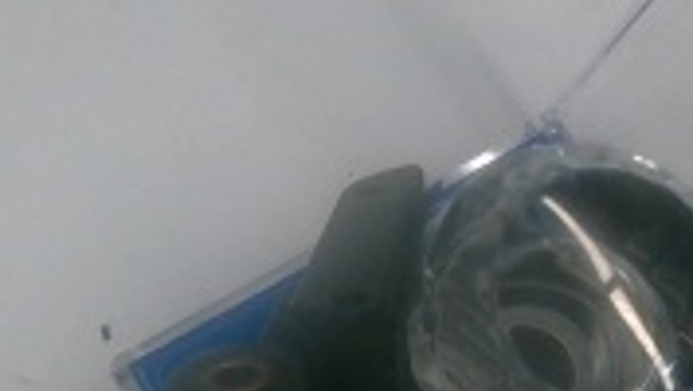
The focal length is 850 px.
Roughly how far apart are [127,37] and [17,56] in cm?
2.0

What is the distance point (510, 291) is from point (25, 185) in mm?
109

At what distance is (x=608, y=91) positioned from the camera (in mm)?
176

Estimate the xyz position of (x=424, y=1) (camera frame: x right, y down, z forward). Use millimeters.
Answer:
(17, -42, 184)

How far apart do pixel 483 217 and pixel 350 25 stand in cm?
10.3

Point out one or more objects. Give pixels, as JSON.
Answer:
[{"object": "clear faceted knob", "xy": [581, 318]}]

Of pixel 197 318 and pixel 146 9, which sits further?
pixel 146 9

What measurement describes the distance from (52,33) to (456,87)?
7.9 centimetres

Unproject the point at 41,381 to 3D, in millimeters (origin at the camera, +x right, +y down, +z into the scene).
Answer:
(-49, 31, 150)

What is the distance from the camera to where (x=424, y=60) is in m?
0.18

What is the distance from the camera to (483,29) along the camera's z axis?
182 mm

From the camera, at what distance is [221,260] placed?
159 mm

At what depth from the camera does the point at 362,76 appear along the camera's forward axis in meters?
0.18

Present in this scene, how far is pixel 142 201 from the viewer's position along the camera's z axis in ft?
0.54

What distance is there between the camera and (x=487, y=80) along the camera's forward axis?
0.18 m

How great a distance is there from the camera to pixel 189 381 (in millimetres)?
75
